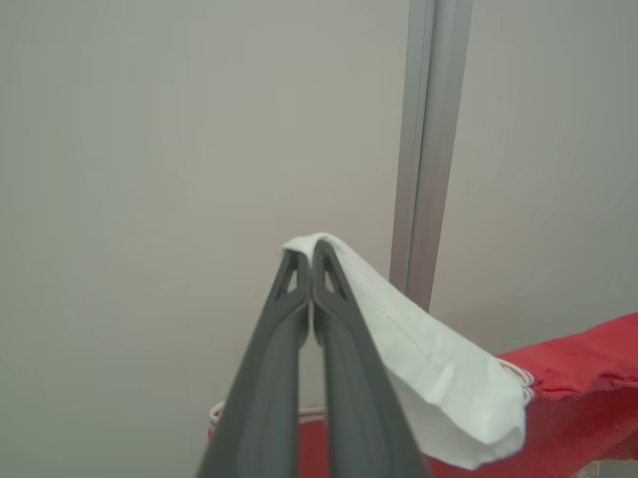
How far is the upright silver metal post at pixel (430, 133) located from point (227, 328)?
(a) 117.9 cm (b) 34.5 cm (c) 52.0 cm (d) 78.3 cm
(b) 34.5 cm
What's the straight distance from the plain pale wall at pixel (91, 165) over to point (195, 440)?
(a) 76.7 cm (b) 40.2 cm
(b) 40.2 cm
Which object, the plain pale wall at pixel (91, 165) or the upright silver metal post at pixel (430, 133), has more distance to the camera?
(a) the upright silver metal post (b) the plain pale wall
(a) the upright silver metal post
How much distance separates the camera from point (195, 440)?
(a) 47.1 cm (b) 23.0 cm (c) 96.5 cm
(a) 47.1 cm
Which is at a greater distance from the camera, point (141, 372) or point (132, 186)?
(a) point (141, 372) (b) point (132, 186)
(a) point (141, 372)
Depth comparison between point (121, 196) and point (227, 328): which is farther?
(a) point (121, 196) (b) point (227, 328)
(b) point (227, 328)
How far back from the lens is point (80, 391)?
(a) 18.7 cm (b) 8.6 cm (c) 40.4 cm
(c) 40.4 cm
